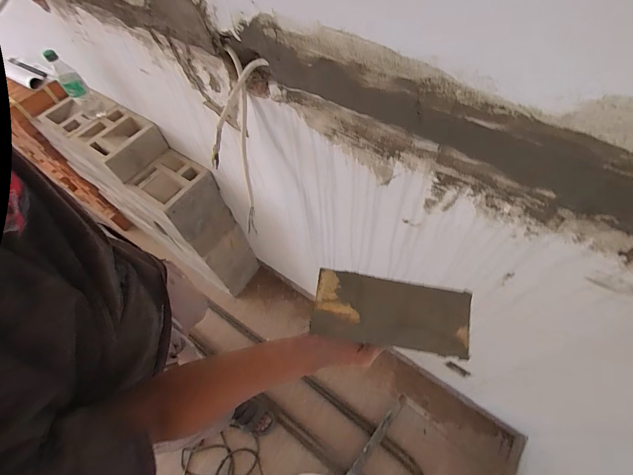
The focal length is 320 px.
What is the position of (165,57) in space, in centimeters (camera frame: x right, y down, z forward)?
(-33.0, -39.4, 69.3)

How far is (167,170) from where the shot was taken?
104.4 centimetres

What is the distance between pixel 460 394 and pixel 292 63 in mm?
1280

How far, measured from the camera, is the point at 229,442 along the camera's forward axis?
1226 millimetres

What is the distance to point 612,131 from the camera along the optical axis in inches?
12.33

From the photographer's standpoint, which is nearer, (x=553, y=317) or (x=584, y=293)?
(x=584, y=293)

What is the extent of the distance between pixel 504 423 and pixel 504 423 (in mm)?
18

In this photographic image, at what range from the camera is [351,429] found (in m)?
1.226

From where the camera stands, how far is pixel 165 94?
823 millimetres

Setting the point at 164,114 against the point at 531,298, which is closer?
the point at 531,298

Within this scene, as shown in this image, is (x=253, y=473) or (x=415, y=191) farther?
(x=253, y=473)

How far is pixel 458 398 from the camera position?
4.091ft

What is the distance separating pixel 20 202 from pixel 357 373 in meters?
1.310

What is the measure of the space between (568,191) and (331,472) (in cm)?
120.1

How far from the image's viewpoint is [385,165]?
0.539m

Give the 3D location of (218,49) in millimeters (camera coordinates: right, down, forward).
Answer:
(-177, -340, 573)

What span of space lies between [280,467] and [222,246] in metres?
0.861

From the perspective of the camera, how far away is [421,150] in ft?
1.533

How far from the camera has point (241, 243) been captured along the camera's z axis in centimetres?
138.0

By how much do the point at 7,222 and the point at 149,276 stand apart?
0.329m

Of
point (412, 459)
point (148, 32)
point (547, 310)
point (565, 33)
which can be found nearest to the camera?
point (565, 33)

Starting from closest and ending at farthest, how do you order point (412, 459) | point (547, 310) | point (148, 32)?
point (547, 310)
point (148, 32)
point (412, 459)

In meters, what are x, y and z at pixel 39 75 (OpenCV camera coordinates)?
(-1.062, -0.619, 1.212)
